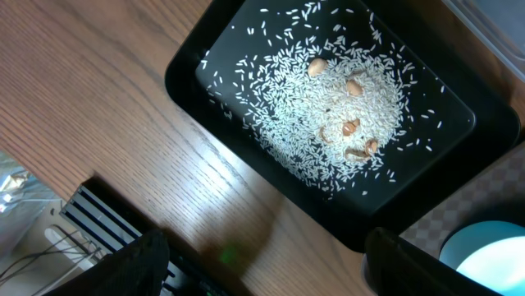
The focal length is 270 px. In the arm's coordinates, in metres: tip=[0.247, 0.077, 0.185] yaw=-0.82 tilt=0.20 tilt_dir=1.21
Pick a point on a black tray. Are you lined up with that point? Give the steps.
Black tray: at (478, 132)
Where the gripper would land: (280, 130)
Gap right in the picture: about 0.191 m
Gap up in the picture: about 0.005 m
Picture right, in the arm's axes = (cos(yaw), sin(yaw)) = (cos(-0.82), sin(-0.82)) = (0.682, -0.731)
Picture up, in the arm's axes = (-sin(yaw), cos(yaw)) = (0.731, 0.682)
Move = gap right * picture right + gap up * picture up = 0.191 * (0.682, -0.731) + 0.005 * (0.731, 0.682) = (0.134, -0.136) m
Goal = tip + move = (0.247, 0.077) + (0.134, -0.136) = (0.381, -0.059) m
Length of the move = sqrt(0.134^2 + (-0.136)^2) = 0.191 m
Lined up (within 0.02 m)? 0.191 >= 0.02, so no
